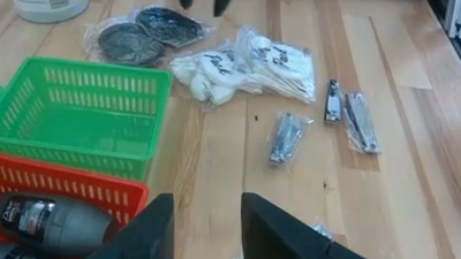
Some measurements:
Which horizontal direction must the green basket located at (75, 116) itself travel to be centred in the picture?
right

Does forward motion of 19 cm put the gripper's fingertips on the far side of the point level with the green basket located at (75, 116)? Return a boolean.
False

